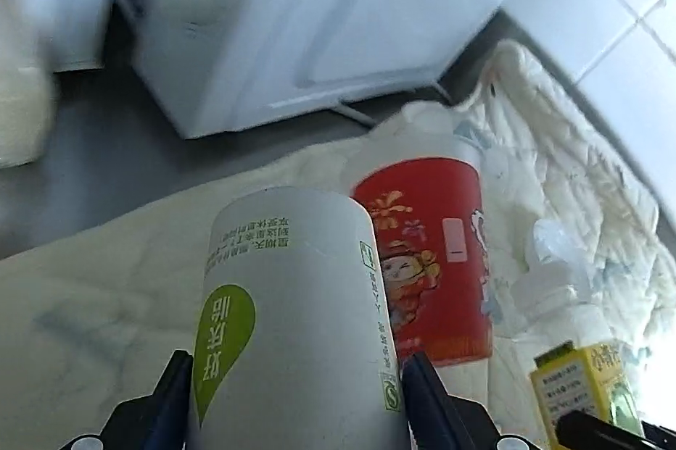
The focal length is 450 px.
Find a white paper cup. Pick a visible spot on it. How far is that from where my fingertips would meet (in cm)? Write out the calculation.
Where the fingertips would meet: at (299, 362), depth ≈ 13.1 cm
White paper cup: at (298, 414), depth ≈ 8.8 cm
Forward = object depth − fingertip depth = 8.8 − 13.1 = -4.3 cm
Right of the fingertips ≈ 0.0 cm
Down from the fingertips ≈ 0.0 cm
Total distance = √(forward² + right² + down²) = √((-4.3)² + 0.0² + 0.0²) = 4.3 cm
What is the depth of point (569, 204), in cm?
39.7
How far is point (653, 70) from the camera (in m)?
0.317
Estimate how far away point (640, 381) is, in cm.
36.9
